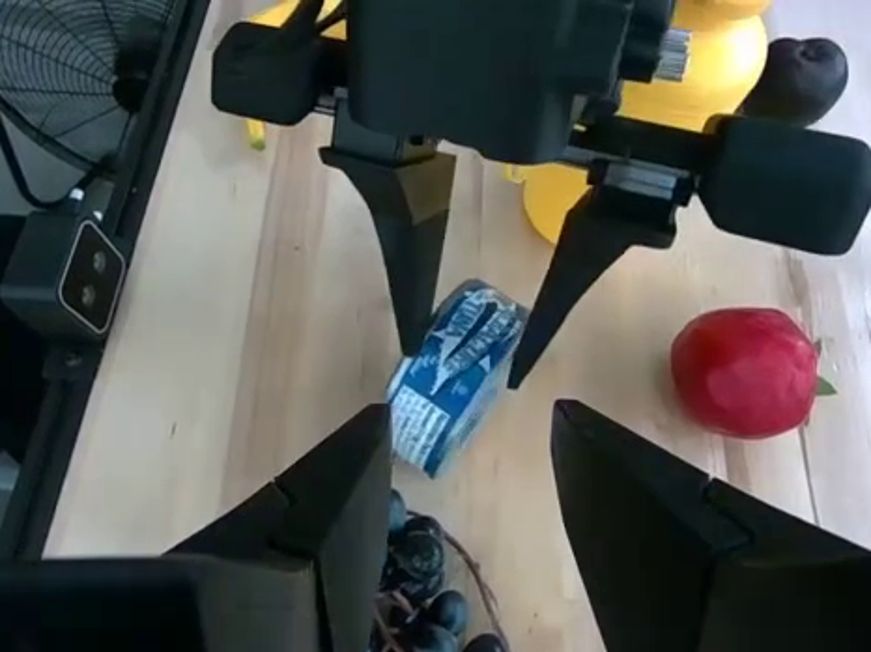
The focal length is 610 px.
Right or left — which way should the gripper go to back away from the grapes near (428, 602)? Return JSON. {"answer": "right"}
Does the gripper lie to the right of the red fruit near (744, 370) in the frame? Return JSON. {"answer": false}
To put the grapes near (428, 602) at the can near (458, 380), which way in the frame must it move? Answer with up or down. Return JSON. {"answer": "up"}
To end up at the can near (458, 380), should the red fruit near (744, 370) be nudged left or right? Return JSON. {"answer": "left"}
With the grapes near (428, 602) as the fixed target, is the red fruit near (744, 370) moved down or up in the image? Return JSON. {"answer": "down"}
